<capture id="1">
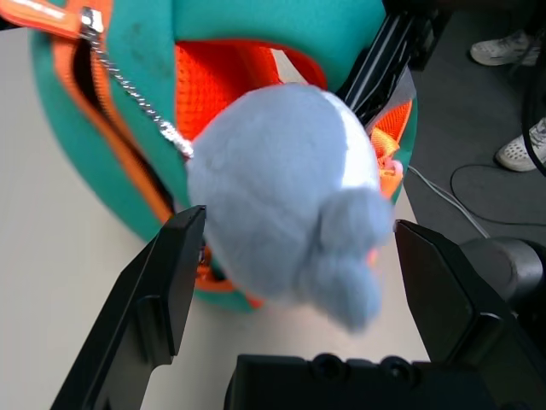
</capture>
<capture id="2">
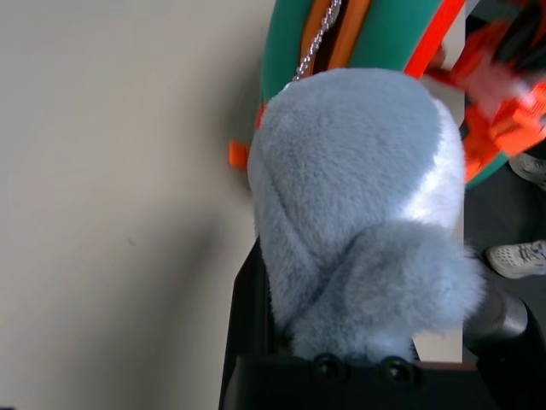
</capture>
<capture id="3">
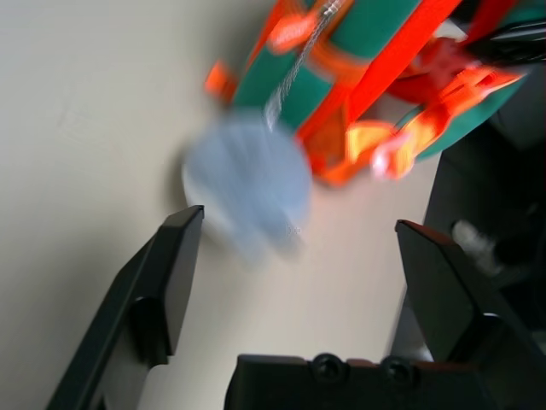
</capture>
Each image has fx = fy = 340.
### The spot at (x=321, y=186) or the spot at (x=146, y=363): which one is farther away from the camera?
the spot at (x=321, y=186)

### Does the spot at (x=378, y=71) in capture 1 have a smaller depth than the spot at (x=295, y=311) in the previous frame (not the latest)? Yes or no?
no

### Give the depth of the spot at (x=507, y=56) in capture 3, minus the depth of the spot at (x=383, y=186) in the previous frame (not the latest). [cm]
18.7 cm

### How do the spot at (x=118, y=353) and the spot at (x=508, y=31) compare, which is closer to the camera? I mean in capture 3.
the spot at (x=118, y=353)

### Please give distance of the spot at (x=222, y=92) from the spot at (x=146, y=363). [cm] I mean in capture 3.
24.9 cm

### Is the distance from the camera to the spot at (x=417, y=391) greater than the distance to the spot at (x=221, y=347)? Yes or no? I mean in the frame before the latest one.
no

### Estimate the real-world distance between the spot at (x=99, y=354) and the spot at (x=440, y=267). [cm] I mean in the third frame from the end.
8.6 cm

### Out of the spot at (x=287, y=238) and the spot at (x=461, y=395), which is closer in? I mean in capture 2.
the spot at (x=461, y=395)

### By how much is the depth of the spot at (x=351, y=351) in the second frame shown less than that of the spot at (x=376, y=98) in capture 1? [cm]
7.7 cm

